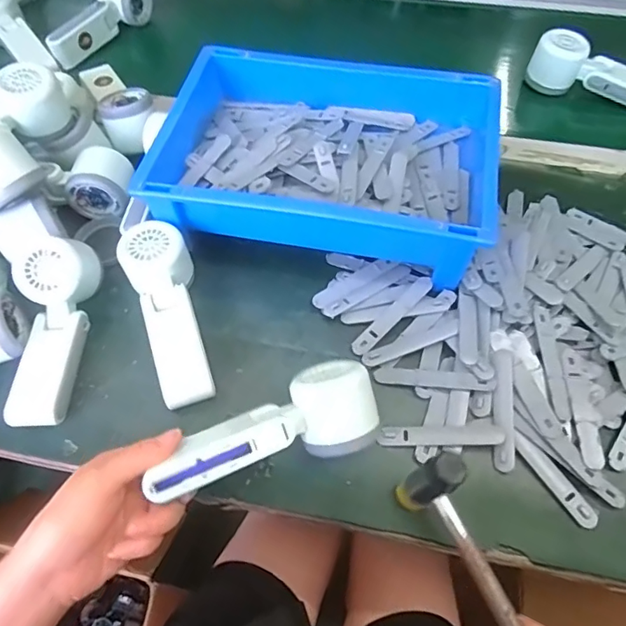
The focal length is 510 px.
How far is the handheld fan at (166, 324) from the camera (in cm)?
43.5
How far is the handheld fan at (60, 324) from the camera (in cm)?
43.2
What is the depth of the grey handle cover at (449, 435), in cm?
39.2
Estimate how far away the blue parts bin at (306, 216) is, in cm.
49.9
